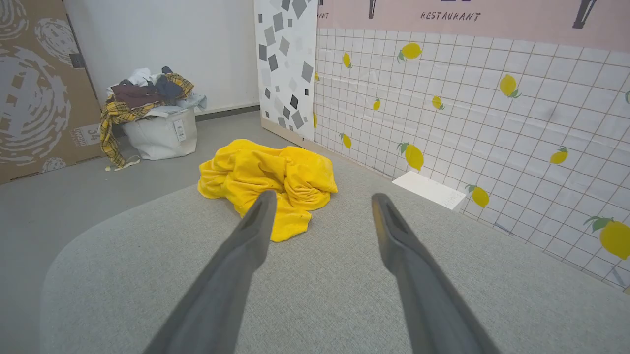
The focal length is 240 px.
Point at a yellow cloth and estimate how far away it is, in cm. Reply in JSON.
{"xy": [250, 168], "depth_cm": 34.0}
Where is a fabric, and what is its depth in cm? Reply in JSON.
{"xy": [116, 113], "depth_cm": 107.6}
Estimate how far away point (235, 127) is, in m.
1.727
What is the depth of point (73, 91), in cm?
110.3
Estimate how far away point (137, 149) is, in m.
1.392
